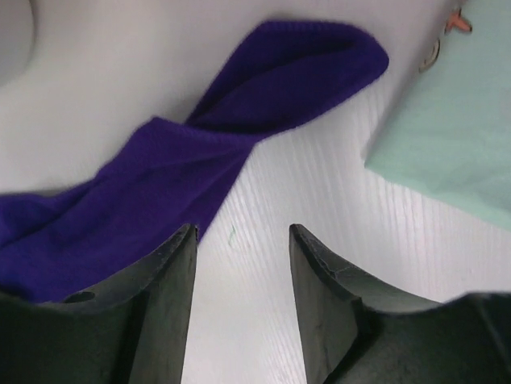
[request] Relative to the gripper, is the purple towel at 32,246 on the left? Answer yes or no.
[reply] Yes.
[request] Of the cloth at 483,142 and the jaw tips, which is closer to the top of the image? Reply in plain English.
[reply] The cloth at 483,142 is nearer the top of the image than the jaw tips.
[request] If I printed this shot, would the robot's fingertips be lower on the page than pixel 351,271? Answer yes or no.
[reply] No.
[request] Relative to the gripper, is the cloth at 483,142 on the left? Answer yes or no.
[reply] No.
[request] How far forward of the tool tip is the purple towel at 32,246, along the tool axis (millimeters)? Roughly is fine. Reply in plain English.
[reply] Still 66 mm.
